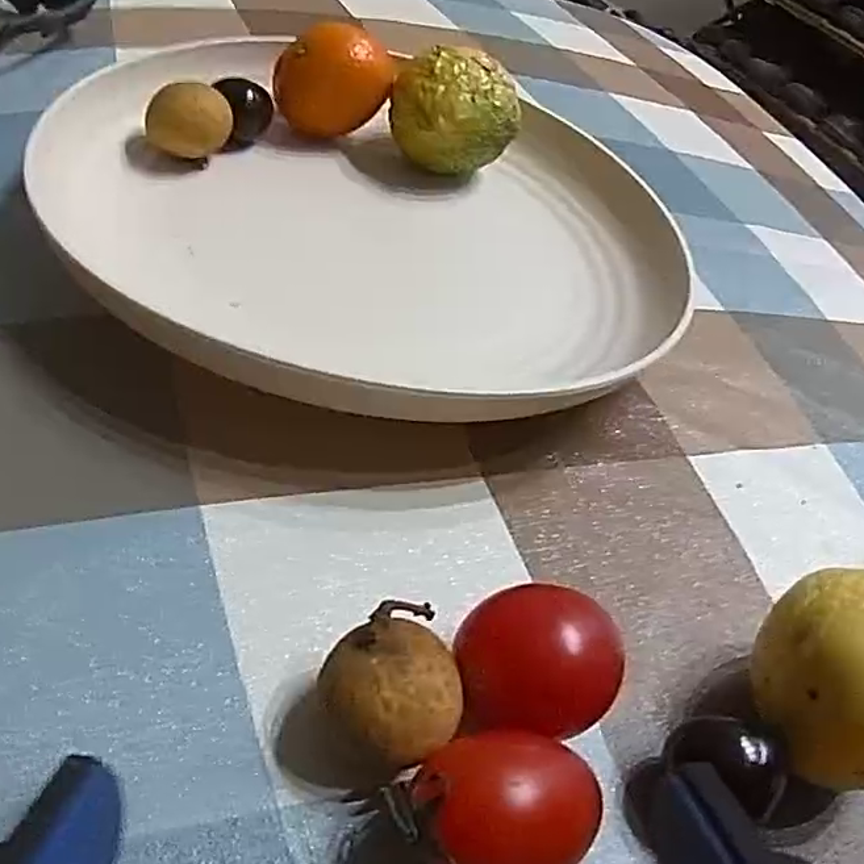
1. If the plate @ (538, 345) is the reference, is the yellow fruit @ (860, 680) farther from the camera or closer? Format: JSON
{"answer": "closer"}
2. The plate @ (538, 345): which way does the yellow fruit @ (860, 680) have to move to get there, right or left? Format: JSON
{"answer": "left"}
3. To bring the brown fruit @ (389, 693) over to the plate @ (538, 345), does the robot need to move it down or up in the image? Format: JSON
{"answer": "up"}
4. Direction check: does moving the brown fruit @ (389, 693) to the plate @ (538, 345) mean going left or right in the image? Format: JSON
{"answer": "right"}
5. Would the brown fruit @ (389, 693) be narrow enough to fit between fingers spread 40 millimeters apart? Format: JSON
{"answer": true}
